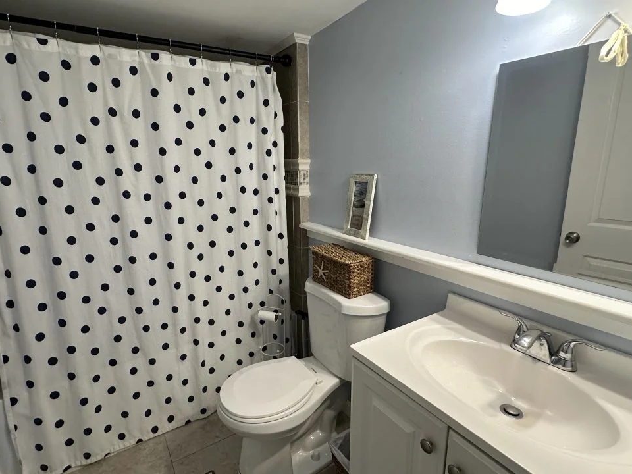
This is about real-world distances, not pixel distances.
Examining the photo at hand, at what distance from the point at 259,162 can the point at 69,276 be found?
107cm

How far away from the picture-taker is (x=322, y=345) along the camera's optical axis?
158cm

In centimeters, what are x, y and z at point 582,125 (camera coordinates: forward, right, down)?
(94, 70, -30)

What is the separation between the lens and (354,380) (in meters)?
1.06

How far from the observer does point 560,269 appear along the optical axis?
101cm

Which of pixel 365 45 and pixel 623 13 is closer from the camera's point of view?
pixel 623 13

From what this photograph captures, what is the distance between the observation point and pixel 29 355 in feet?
4.41

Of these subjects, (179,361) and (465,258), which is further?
(179,361)

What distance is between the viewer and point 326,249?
1.63m

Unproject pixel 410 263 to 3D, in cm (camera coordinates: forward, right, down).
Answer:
(138, 38, 11)

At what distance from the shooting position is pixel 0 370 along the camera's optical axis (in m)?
1.28

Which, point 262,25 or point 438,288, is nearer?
point 438,288

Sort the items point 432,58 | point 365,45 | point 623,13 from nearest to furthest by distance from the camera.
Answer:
point 623,13 < point 432,58 < point 365,45

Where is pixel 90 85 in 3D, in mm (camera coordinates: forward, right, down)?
(1336, -962, -645)

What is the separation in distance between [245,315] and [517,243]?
4.63 feet

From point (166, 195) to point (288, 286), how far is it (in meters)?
0.90

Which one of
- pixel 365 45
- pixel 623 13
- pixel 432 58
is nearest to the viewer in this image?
pixel 623 13

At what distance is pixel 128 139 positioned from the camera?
4.73 ft

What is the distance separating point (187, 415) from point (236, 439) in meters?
0.31

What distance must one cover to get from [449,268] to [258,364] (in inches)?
37.9

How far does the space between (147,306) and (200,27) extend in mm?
1413

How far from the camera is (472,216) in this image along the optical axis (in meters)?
1.20

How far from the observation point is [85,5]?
133cm
